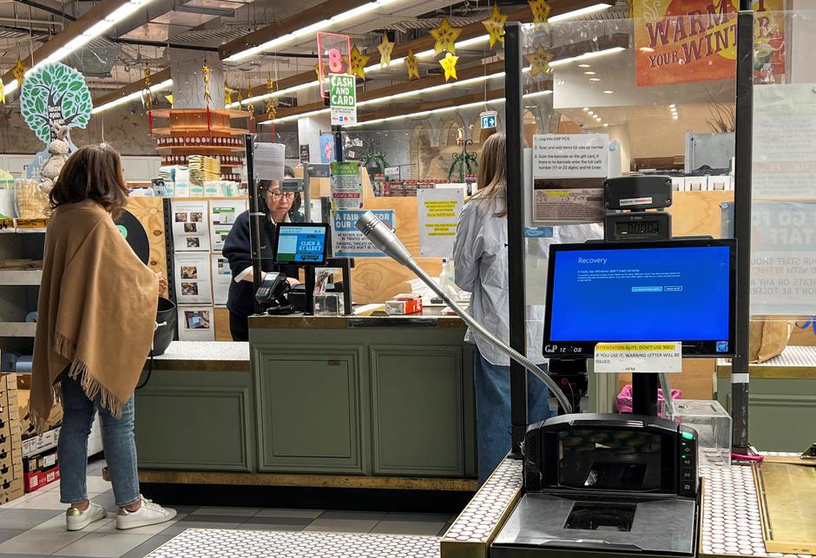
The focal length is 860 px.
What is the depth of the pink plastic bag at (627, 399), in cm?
291.7
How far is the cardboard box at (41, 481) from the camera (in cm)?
509.8
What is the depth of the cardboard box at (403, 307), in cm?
437.5
